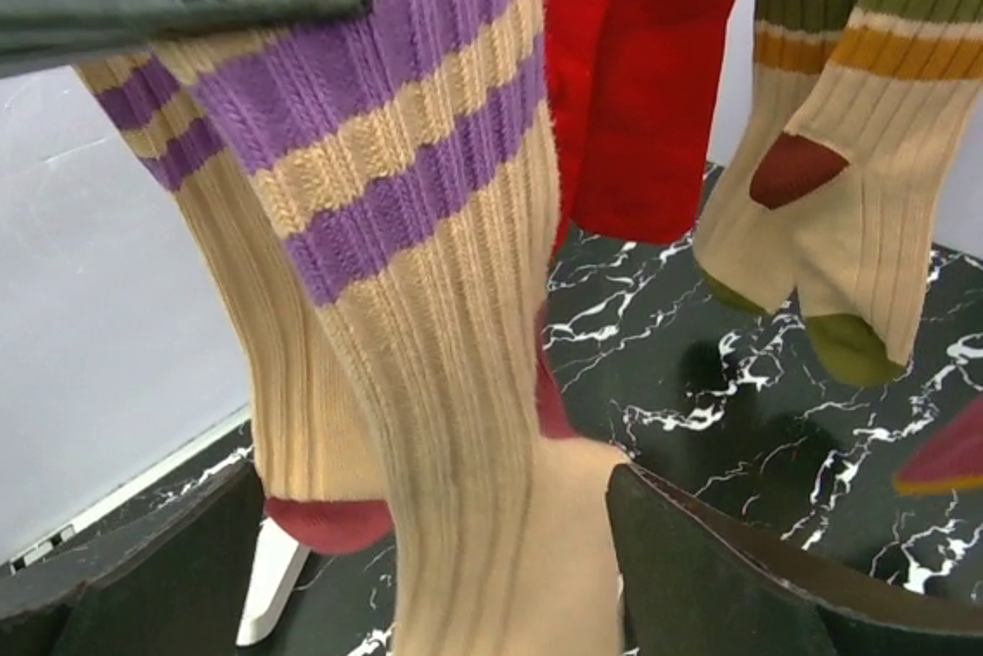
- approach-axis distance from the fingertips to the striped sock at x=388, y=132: 0.8 centimeters
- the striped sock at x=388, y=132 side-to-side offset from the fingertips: 0.5 centimeters to the left
